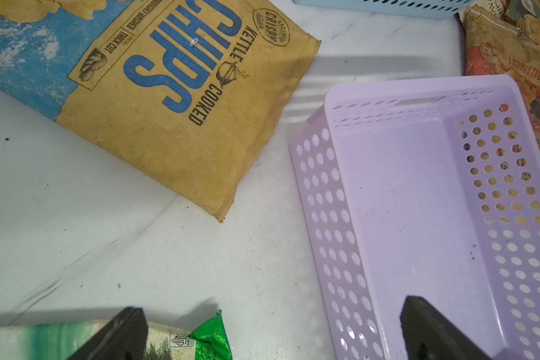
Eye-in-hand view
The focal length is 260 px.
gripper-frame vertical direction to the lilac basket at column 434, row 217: down
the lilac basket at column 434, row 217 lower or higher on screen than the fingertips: higher
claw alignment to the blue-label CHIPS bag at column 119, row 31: left by 0.107 meters and up by 0.087 meters
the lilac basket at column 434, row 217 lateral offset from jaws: right by 0.203 meters
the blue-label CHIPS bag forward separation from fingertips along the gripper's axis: 0.160 meters
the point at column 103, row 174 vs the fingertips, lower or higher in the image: higher
